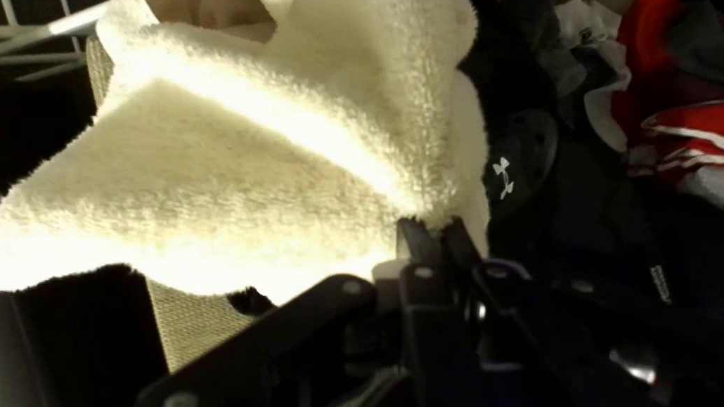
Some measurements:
Q: How far back from the lens is the spot at pixel 481,72?
A: 0.684 m
Q: I want the depth gap: how far behind the spot at pixel 703,282 is the spot at pixel 630,92?
A: 0.149 m
Q: I'm trying to tell which is farther from the camera, the spot at pixel 477,280 or the spot at pixel 21,313.
A: the spot at pixel 21,313
Q: What's the depth of the spot at pixel 63,368 in this frame?
A: 0.607 m
